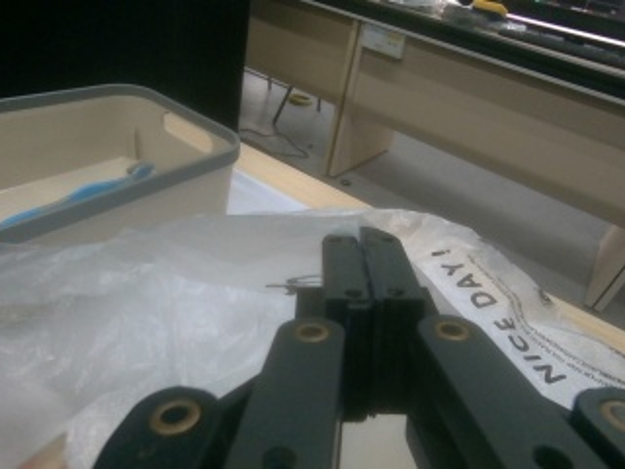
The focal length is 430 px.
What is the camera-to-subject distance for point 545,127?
1395 mm

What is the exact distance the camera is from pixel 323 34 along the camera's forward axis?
5.658ft

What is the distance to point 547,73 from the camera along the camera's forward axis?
1.269 meters

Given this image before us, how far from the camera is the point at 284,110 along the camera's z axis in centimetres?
257.9

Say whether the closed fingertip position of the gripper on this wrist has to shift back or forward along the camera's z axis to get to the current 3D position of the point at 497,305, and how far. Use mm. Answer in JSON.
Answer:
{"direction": "forward", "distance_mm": 177}

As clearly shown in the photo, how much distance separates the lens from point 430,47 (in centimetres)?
150.3

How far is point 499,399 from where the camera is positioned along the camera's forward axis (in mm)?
55

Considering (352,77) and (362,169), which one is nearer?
(352,77)

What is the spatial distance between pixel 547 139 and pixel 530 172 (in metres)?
0.132

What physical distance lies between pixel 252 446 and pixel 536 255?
2.053 m

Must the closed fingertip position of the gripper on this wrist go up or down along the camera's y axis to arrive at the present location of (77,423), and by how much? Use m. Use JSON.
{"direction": "down", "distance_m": 0.105}

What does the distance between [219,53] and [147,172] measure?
0.978 m

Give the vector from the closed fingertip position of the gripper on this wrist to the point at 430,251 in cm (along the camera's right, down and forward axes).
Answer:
(8.0, 0.6, 21.2)

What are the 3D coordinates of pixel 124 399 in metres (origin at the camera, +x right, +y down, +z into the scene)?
(-0.116, 0.102, 0.263)

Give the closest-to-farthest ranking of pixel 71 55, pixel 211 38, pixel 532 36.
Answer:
pixel 71 55 → pixel 211 38 → pixel 532 36

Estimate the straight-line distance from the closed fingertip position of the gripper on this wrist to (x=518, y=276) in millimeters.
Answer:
233

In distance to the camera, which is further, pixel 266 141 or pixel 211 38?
pixel 266 141

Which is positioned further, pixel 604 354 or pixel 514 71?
pixel 514 71

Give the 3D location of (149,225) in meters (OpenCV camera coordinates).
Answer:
(-0.138, -0.007, 0.361)

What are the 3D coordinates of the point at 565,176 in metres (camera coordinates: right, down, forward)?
(0.862, -0.196, 1.425)

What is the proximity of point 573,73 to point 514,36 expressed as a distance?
0.954 ft

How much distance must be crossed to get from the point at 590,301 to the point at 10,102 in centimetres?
182.0

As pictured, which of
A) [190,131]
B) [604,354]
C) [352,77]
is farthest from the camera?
[352,77]

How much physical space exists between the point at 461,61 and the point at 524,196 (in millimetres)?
1080

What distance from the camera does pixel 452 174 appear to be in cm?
231.7

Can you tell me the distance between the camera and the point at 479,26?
145.4cm

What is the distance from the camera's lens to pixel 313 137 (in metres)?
2.354
